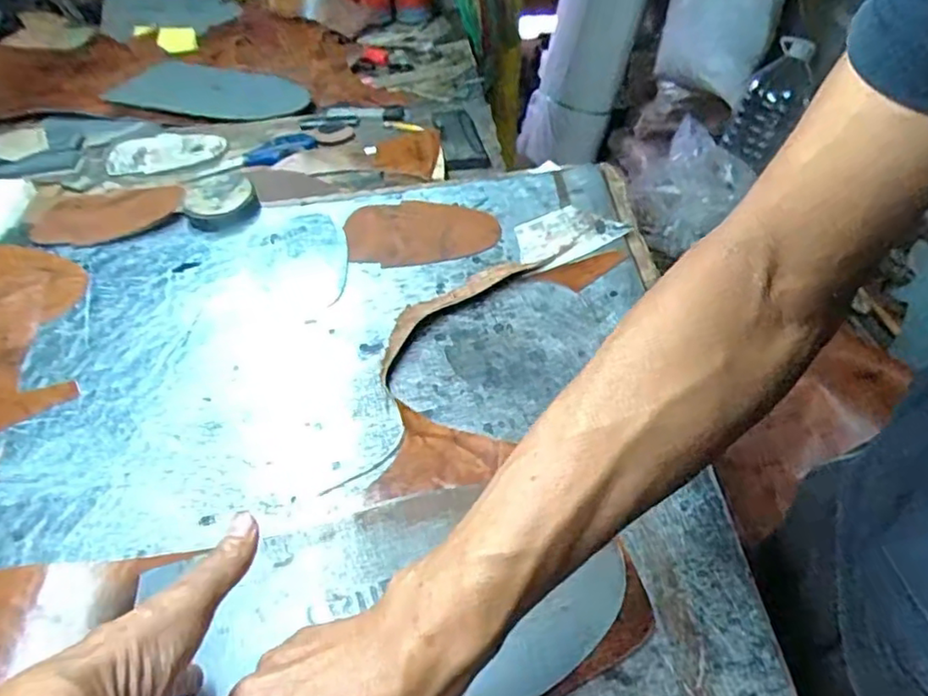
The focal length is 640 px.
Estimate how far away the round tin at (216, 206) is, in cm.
70.6
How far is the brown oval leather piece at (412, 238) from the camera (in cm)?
66.2
